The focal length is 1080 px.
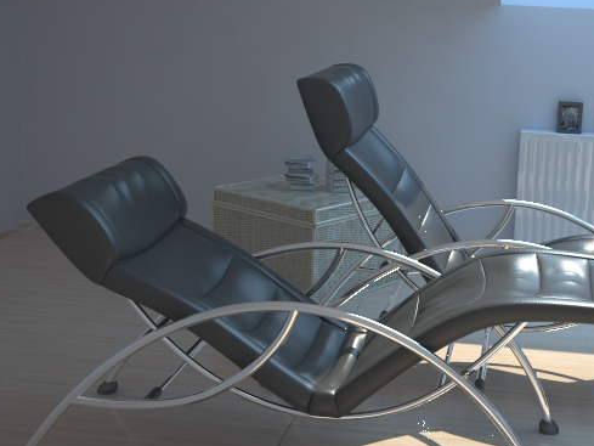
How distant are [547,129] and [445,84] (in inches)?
25.5

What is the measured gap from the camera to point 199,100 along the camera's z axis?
655 cm

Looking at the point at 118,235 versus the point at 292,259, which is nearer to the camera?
the point at 118,235

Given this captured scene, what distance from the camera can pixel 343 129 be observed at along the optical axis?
163 inches

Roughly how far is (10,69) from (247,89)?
142 centimetres

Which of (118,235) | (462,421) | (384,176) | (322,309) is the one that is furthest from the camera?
(384,176)

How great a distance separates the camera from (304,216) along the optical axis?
5.31 meters

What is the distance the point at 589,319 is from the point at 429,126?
3238 millimetres

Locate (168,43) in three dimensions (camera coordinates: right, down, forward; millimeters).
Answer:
(-762, -1074, 6509)

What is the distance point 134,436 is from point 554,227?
10.1 ft

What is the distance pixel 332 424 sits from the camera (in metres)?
4.05

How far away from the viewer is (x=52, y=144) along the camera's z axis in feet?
22.4

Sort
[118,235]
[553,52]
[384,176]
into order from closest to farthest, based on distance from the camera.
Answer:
[118,235] < [384,176] < [553,52]

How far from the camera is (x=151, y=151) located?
669cm

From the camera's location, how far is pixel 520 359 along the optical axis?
3938 millimetres

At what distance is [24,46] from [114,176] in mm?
3301

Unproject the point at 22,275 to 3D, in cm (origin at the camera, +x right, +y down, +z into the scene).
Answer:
(-144, 27, 591)

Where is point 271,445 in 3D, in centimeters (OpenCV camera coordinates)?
(-9, 78, 388)

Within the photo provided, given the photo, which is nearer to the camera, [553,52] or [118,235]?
[118,235]

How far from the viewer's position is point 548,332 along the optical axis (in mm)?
5080

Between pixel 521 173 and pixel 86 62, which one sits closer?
pixel 521 173

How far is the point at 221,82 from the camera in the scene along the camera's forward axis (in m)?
6.49

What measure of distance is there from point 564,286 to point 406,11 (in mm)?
3084
